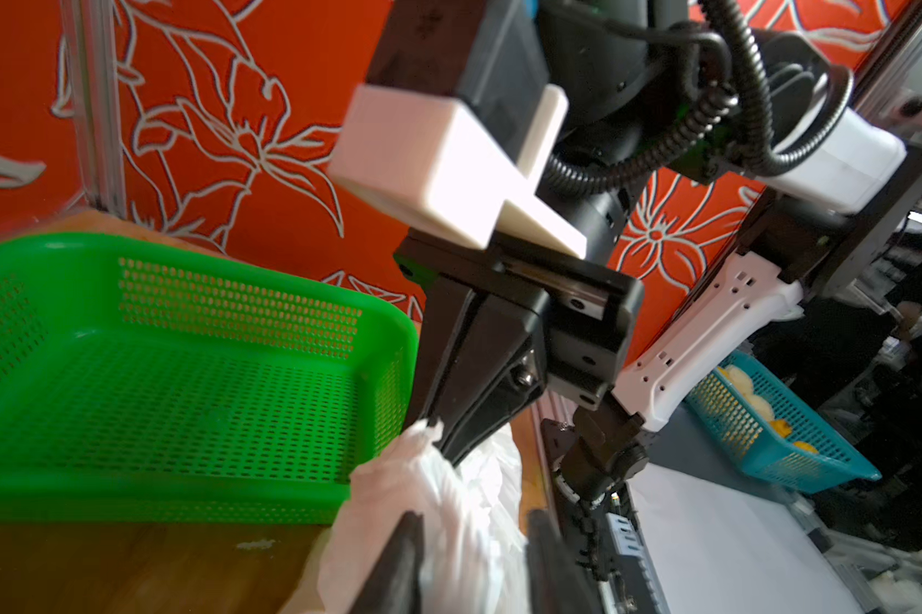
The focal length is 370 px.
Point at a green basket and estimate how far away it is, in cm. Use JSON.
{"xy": [163, 383], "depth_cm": 37.7}
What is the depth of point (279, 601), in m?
0.285
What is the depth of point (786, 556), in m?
0.562
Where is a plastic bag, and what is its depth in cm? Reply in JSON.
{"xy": [475, 573], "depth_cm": 8.6}
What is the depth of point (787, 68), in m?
0.195
